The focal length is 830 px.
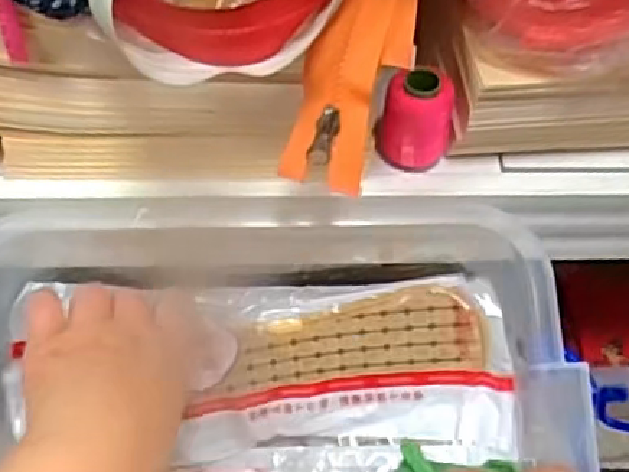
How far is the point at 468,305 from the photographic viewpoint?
45.9 cm

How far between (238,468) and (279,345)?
7.9 cm

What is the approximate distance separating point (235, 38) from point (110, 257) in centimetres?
21.1

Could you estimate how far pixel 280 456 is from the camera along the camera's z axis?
0.496m

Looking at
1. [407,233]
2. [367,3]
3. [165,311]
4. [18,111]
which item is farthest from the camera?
[407,233]

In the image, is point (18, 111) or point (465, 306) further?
point (465, 306)

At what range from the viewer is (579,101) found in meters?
0.418

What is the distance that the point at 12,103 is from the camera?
39.6 centimetres

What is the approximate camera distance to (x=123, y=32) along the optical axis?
354mm

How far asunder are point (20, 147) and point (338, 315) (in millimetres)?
194

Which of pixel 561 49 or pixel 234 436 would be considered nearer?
pixel 561 49

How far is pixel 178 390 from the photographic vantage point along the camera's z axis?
16.39 inches

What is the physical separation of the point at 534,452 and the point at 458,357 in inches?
2.64

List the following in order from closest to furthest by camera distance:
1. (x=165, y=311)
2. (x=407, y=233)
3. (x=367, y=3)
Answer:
(x=367, y=3) → (x=165, y=311) → (x=407, y=233)

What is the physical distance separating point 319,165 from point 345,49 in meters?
0.051

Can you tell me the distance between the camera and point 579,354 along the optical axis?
2.386 feet

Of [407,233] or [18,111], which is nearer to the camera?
[18,111]

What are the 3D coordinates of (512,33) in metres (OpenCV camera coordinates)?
(0.093, -0.095, 0.394)

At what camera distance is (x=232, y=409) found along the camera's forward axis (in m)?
0.479

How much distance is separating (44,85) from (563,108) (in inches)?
10.03

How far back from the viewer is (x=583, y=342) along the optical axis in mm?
735

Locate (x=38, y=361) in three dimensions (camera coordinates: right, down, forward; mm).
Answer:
(-134, 61, 397)

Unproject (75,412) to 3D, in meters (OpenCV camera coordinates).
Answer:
(-0.105, 0.078, 0.362)
